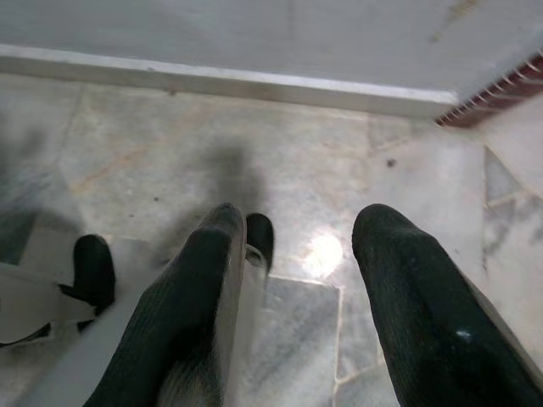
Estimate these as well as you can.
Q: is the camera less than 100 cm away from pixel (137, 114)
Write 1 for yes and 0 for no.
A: 1
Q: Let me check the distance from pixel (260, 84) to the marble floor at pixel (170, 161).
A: 22.5 cm.
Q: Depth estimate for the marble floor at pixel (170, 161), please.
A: 65.7 cm.
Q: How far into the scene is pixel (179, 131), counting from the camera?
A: 65.8 cm.
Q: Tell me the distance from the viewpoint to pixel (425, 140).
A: 63.6 cm.
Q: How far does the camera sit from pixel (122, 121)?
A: 66.4 cm.
